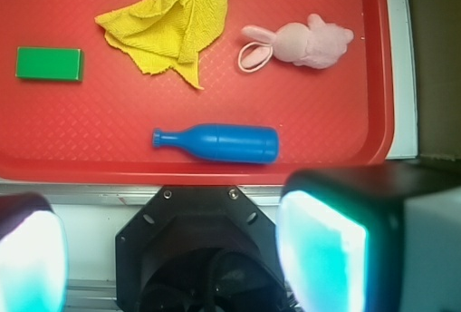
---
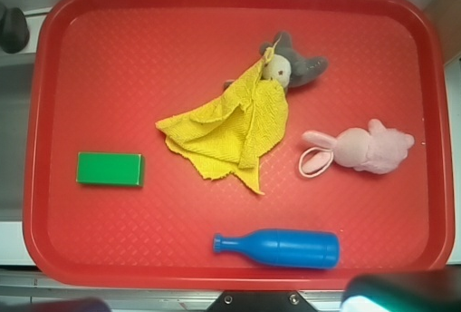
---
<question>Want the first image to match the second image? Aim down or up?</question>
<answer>up</answer>
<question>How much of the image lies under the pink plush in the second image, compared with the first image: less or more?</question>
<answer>less</answer>
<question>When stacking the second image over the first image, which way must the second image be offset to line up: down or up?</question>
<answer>up</answer>
